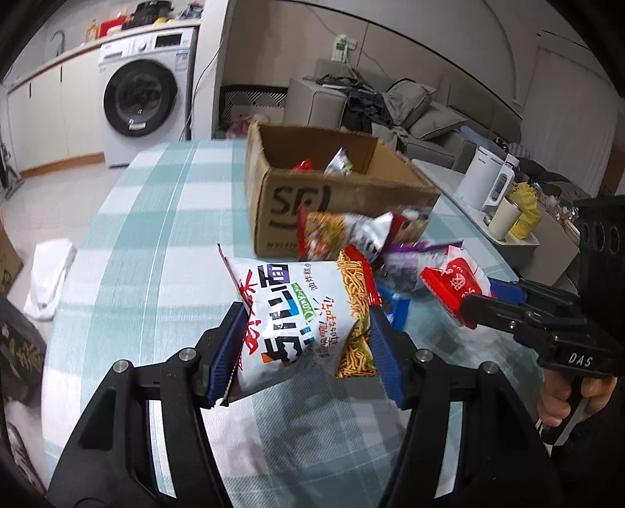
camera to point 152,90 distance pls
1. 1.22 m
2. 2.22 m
1
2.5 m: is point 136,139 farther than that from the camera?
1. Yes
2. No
2
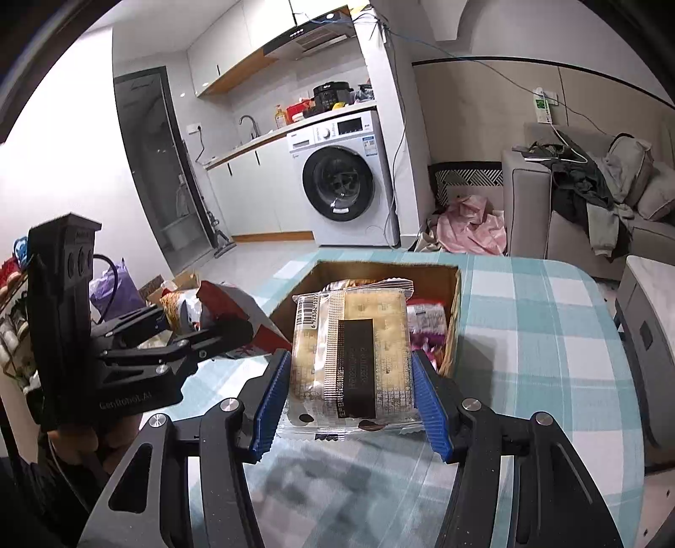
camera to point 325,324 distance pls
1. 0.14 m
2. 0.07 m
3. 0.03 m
1
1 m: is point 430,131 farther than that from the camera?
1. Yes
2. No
1
